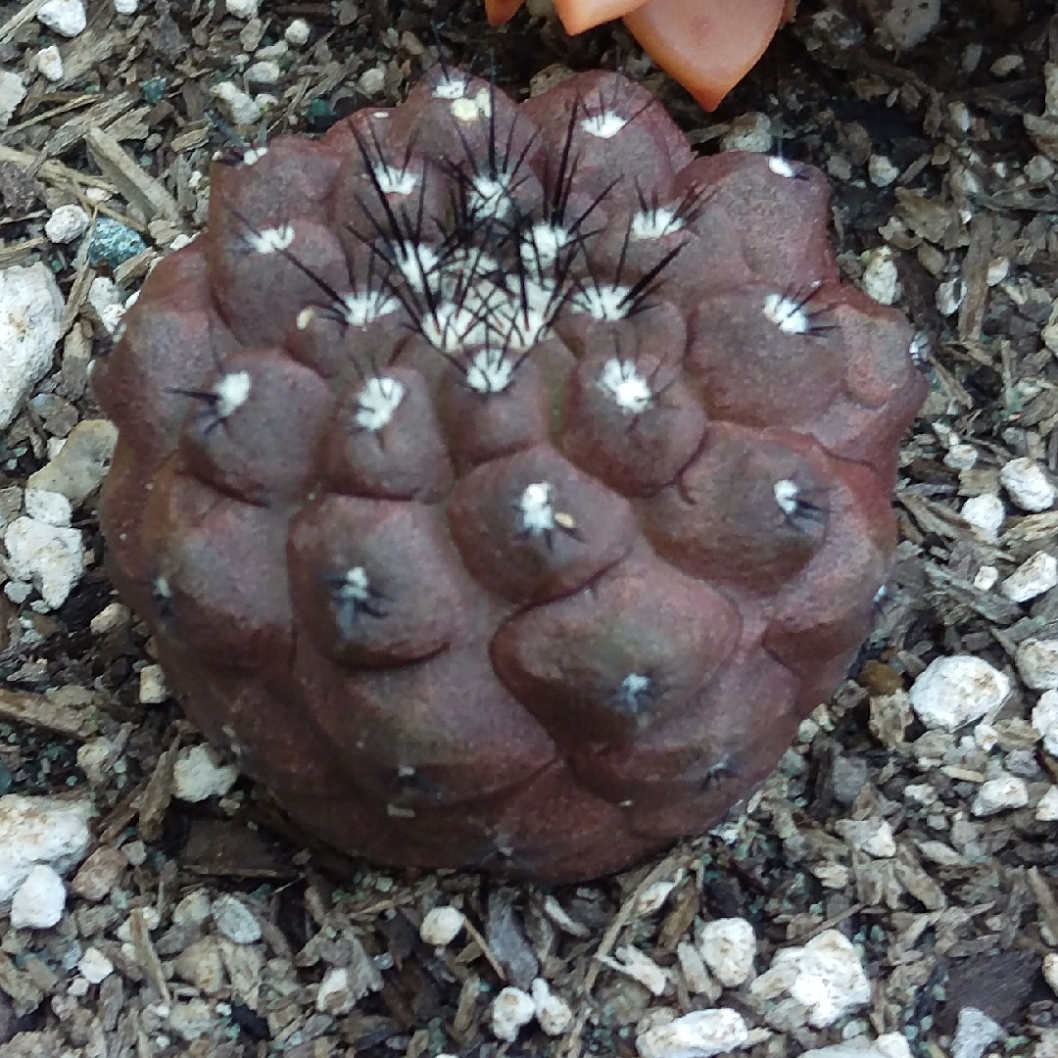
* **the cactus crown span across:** 2 inches
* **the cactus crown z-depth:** 5 inches
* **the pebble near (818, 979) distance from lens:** 5 inches
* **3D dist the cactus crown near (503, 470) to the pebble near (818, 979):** 2 inches
